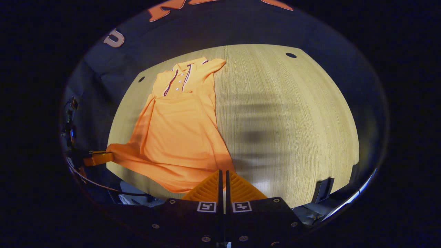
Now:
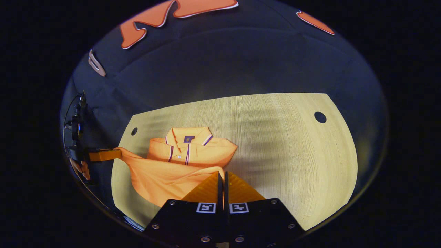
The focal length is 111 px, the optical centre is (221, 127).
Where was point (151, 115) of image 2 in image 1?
[158, 66]
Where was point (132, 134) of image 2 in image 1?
[139, 81]
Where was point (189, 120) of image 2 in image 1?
[191, 60]
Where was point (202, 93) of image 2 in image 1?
[201, 44]
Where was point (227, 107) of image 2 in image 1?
[219, 51]
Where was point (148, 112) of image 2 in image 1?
[154, 66]
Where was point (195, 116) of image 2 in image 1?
[195, 57]
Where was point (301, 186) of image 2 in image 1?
[279, 82]
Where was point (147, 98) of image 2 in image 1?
[157, 53]
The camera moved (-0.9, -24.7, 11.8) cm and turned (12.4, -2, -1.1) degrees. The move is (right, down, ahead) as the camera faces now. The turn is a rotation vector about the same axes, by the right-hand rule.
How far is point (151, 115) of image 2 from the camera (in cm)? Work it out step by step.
In image 1: (158, 66)
Lens distortion: too large to triangulate
Depth by eye: about 49.1 cm
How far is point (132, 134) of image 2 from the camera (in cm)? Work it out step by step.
In image 1: (139, 81)
Lens distortion: too large to triangulate
Depth by eye: about 43.6 cm
